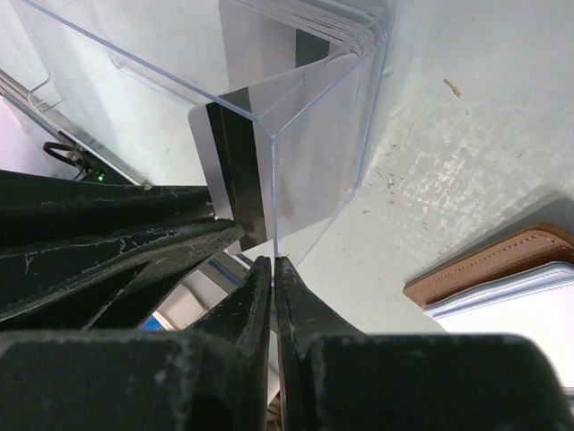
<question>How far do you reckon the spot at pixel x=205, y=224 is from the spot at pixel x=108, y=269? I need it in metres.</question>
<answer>~0.034 meters</answer>
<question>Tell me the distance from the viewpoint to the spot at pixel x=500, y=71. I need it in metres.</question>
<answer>Roughly 0.112 meters from the viewpoint.</answer>
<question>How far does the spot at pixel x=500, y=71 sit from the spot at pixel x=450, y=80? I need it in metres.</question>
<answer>About 0.015 meters apart.</answer>
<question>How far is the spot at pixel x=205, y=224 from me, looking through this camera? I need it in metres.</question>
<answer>0.130 meters or so.</answer>
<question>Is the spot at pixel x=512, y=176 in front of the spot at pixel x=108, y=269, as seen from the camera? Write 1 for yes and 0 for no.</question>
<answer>0</answer>
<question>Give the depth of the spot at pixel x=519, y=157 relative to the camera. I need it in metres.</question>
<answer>Somewhere near 0.126 meters.</answer>
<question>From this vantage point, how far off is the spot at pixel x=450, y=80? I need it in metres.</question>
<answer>Close to 0.124 meters.</answer>
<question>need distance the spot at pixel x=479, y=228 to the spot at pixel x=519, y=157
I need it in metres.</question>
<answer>The distance is about 0.039 meters.</answer>
